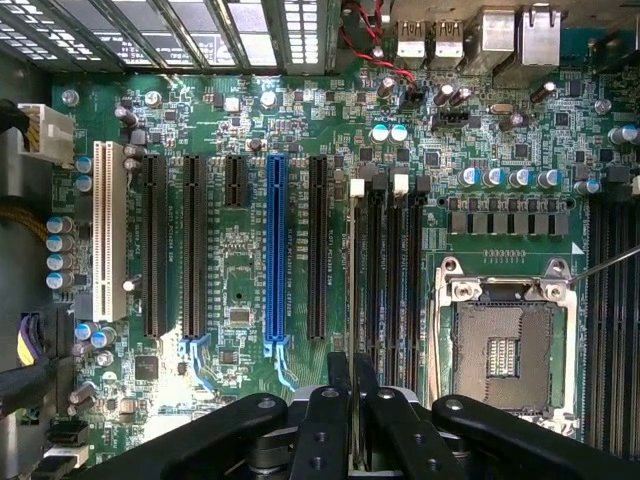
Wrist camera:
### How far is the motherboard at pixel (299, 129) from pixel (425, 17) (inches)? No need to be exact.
Roughly 3 inches in a straight line.

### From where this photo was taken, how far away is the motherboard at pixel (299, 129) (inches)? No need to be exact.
Somewhere near 8 inches.

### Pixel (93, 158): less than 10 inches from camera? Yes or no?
Yes.

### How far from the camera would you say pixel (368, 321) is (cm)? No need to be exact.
Around 20 centimeters.

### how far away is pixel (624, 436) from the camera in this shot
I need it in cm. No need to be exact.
Estimated at 20 centimeters.

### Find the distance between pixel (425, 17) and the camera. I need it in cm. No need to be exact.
Around 18 centimeters.

